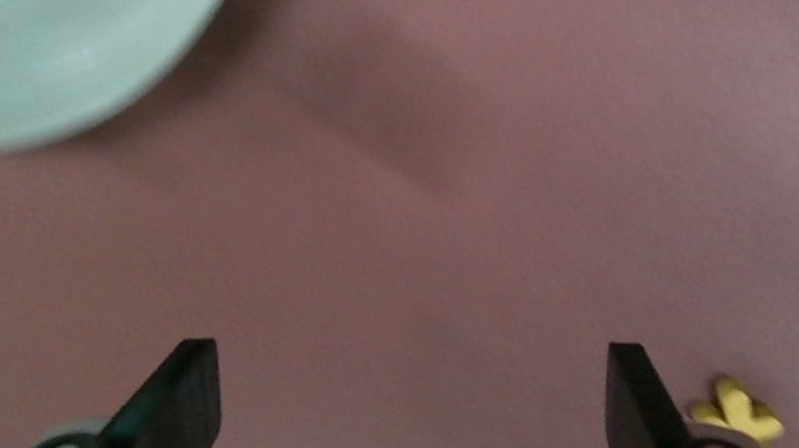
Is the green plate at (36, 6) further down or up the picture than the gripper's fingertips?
up
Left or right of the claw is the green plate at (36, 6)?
left
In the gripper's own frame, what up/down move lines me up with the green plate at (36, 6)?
up 9.3 cm
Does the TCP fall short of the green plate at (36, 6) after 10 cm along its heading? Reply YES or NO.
NO
